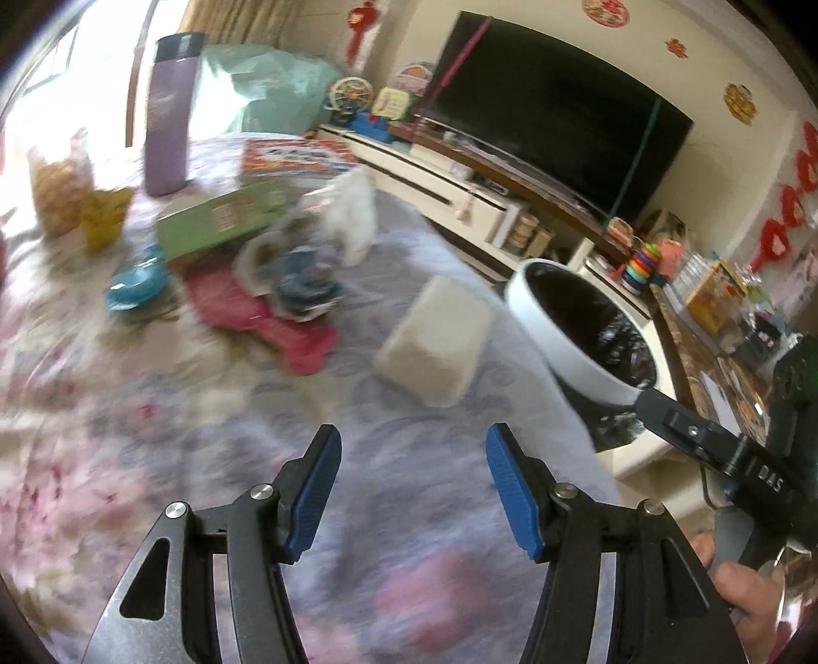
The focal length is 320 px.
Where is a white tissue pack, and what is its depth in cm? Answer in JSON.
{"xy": [435, 348], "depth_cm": 16.4}
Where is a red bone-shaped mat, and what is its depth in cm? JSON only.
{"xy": [266, 322], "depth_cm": 16.2}
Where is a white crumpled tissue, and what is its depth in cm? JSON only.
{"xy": [353, 215], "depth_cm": 22.2}
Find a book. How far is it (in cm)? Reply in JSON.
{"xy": [297, 159], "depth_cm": 30.8}
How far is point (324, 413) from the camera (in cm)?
15.1
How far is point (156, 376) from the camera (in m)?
0.124
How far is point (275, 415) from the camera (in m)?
0.141
